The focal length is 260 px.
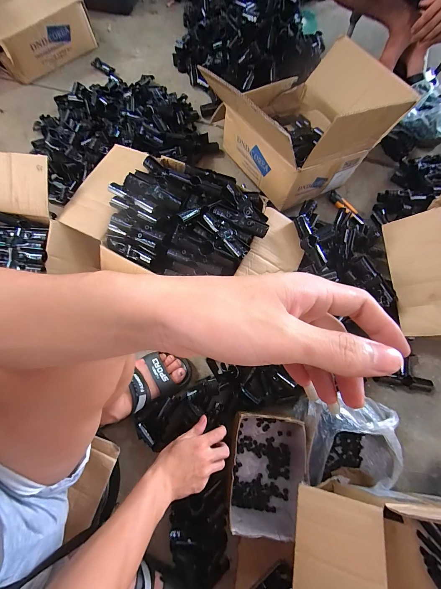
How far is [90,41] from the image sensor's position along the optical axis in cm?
94.1

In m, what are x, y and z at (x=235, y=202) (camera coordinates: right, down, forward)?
(0.037, -0.221, 0.610)

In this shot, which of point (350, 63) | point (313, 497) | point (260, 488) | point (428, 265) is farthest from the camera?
point (350, 63)

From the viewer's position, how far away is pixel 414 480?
59.3cm

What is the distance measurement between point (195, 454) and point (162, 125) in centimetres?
89.3

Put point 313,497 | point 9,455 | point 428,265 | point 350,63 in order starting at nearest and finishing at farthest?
point 9,455
point 313,497
point 428,265
point 350,63

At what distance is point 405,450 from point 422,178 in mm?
779

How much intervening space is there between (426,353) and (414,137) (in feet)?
2.347

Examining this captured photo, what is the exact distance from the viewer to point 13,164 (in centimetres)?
59.0

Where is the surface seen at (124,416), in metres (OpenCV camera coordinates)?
(-0.205, 0.259, 0.544)

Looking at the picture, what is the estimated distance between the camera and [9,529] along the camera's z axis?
30.9cm

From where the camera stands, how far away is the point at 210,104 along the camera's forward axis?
2.891ft

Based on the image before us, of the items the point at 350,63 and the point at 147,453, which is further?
the point at 350,63

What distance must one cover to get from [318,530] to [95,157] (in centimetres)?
97.7

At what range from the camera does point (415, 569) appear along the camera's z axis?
0.494 metres

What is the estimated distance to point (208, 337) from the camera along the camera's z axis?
0.126 m

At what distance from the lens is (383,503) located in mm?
440

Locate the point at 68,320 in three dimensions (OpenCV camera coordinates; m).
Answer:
(-0.096, 0.016, 0.161)

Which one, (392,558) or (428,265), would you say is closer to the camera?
(392,558)

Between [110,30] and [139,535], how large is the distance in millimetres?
1597

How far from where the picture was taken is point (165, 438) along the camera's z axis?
0.530 m

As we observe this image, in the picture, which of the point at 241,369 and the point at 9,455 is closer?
the point at 9,455

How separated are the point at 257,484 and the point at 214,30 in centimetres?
134.5
